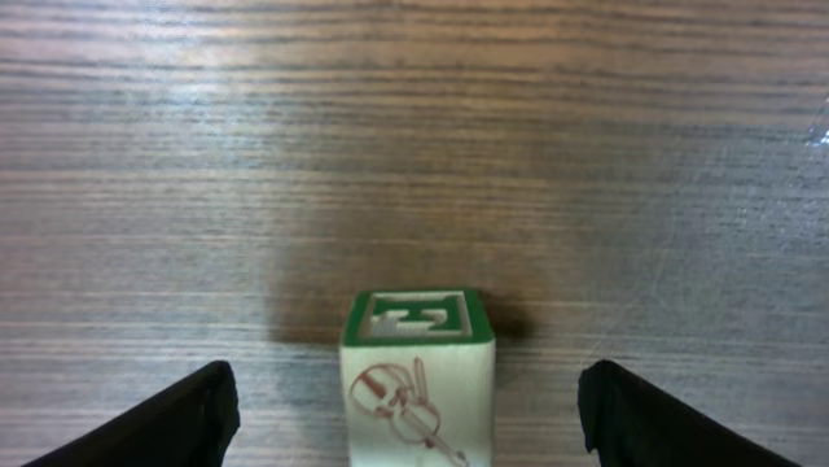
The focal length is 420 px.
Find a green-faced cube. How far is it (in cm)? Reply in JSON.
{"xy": [419, 339], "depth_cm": 8.1}
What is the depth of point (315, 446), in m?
0.119
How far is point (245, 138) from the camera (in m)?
0.099
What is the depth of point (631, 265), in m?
0.105
